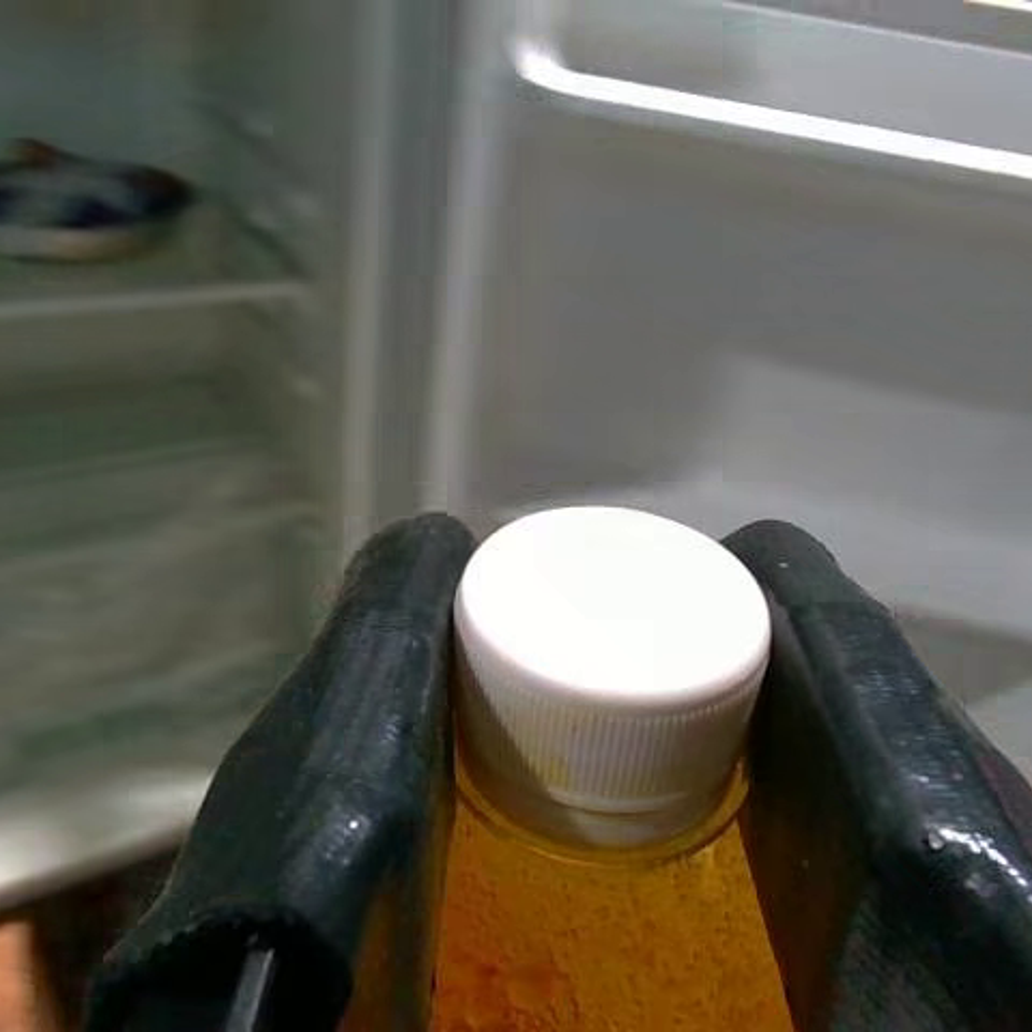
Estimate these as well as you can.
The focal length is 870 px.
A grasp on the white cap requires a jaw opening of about 1.0 inches.
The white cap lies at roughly 2.9 inches from the camera.
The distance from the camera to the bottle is 3.2 inches.
